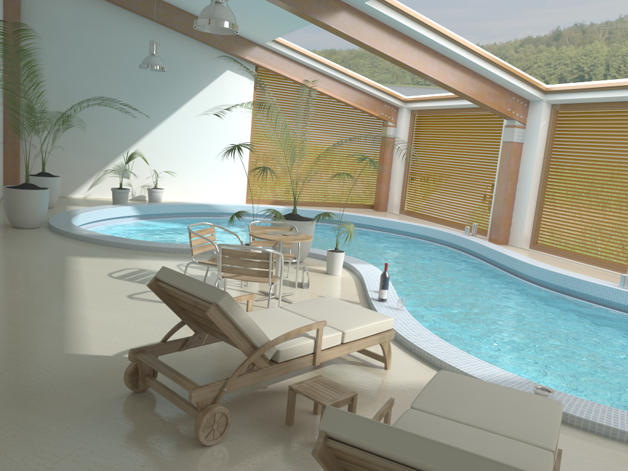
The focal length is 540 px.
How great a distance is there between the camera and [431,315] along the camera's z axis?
272 inches

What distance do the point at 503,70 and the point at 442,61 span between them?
120 centimetres

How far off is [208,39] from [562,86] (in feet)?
26.6

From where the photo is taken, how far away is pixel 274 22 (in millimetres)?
11604

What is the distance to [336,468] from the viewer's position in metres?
1.90

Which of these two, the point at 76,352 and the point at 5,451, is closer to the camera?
the point at 5,451

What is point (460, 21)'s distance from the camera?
19.7 meters

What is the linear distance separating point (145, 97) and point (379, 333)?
35.8 ft

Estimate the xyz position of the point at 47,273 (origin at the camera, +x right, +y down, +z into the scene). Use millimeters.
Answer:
(-3070, 435, 6267)

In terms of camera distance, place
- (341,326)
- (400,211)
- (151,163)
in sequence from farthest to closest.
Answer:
1. (400,211)
2. (151,163)
3. (341,326)

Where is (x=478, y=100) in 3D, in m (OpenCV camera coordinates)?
(3.27, -2.67, 10.79)

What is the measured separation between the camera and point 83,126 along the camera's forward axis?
12770 millimetres

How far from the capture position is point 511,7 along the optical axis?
61.5ft

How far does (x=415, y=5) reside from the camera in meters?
20.0

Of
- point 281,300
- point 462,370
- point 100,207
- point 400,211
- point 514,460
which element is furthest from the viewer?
point 400,211

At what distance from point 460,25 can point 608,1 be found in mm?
4778

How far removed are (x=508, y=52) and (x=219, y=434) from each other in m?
18.9

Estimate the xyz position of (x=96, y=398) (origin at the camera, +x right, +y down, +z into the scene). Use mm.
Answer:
(-1388, 1044, 3473)

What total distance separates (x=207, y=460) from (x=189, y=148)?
11762mm

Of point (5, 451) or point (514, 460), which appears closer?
point (514, 460)

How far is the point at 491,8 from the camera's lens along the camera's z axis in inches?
757

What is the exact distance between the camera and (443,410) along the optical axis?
2802mm

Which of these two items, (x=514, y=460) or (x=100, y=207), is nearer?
(x=514, y=460)
